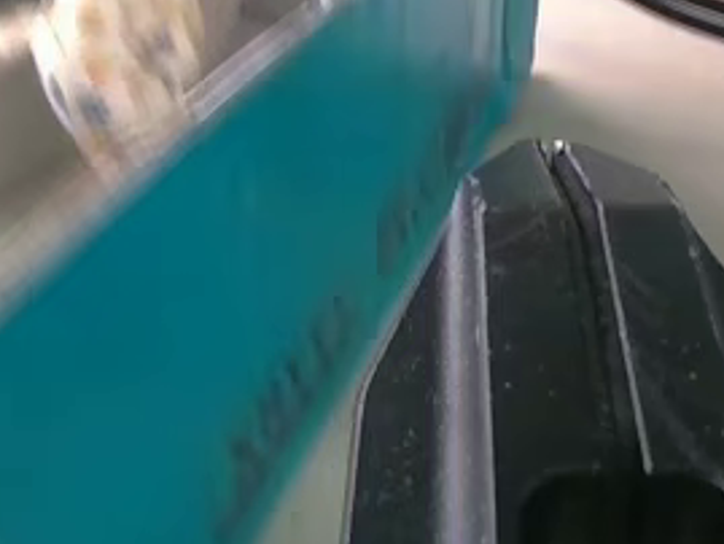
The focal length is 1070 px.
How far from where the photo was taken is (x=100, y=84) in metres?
0.168

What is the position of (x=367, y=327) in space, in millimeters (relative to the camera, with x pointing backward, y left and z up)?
(-216, -1, -10)

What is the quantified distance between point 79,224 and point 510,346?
63 millimetres

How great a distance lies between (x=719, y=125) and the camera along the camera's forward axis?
0.279 meters

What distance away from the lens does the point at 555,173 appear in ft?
0.271

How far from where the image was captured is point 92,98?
6.65 inches

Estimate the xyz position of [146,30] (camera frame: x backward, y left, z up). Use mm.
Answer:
(-170, 34, 38)

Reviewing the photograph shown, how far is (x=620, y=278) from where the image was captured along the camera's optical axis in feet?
0.226

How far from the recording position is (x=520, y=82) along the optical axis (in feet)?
0.944

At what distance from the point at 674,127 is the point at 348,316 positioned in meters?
0.123

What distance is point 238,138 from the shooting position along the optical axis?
13.9cm

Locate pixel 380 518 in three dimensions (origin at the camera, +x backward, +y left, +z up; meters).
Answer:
(-0.064, -0.001, -0.014)

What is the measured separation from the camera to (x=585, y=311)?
0.220 ft

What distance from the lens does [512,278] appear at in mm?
70
